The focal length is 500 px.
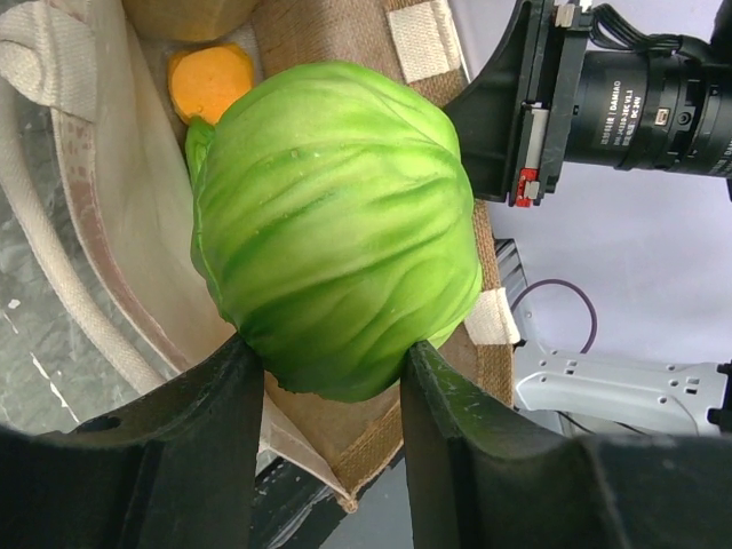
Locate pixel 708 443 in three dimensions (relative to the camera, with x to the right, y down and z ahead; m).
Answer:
(0.024, 0.012, 0.034)

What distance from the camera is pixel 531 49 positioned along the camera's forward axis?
238 millimetres

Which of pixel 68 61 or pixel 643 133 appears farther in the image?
pixel 643 133

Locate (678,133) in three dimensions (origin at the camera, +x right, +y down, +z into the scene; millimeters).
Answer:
(149, -67, 236)

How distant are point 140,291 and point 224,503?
0.168 metres

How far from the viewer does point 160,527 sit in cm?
6.6

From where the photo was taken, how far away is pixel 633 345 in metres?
0.777

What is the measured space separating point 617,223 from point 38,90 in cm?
70.4

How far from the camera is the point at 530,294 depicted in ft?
2.832

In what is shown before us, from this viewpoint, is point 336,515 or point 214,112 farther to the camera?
point 336,515

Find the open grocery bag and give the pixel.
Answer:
(132,183)

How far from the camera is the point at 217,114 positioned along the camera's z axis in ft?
1.327

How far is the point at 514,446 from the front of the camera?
0.065m

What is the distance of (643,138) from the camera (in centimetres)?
24.1

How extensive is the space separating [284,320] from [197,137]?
1.058 feet

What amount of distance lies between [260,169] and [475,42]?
69.0 cm

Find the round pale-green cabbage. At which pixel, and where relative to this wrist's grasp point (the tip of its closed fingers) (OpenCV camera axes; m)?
(337, 230), offset (0.002, -0.029, -0.035)

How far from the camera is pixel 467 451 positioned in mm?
66

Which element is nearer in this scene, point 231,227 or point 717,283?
point 231,227
